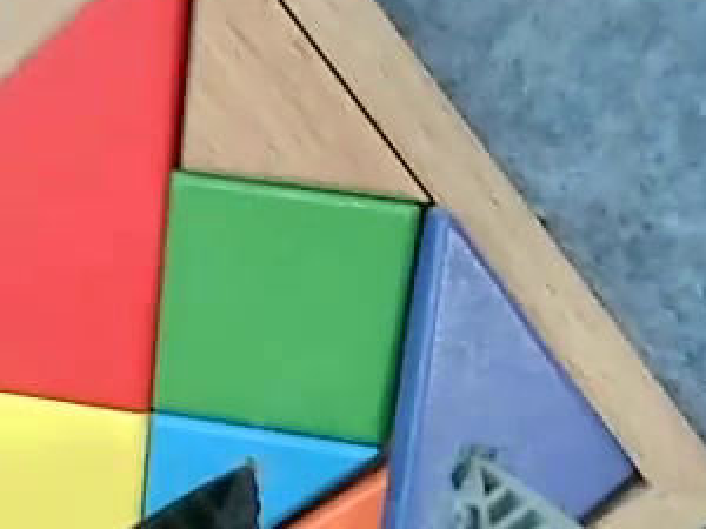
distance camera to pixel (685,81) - 15.4 cm.
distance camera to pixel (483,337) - 15.3 cm.
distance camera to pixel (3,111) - 15.1 cm.
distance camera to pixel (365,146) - 15.0 cm.
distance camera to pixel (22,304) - 15.6 cm.
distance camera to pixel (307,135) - 15.0 cm.
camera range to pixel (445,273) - 15.2 cm.
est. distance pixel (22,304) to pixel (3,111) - 2.8 cm.
